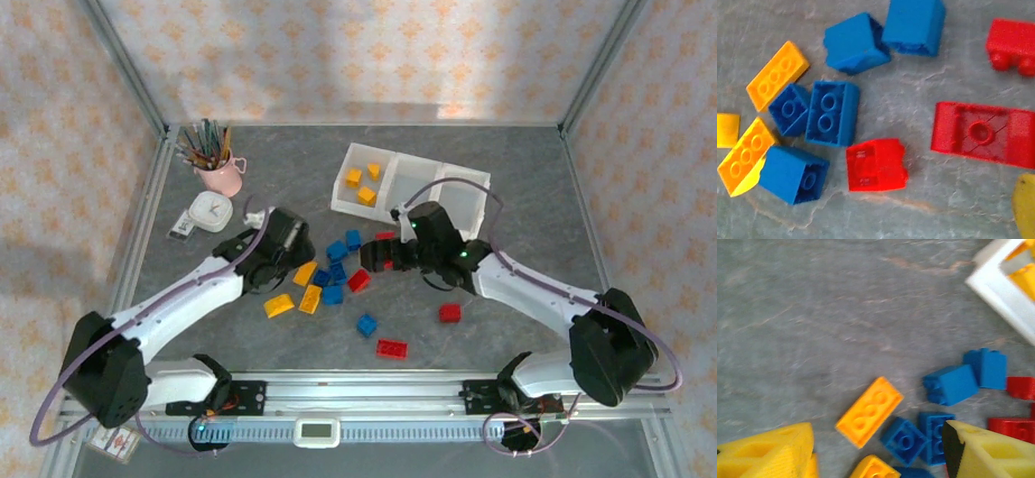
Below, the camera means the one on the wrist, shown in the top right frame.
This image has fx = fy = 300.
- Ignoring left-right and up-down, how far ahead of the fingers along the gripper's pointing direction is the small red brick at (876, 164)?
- 7.4cm
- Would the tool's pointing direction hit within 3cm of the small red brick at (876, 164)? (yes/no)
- no
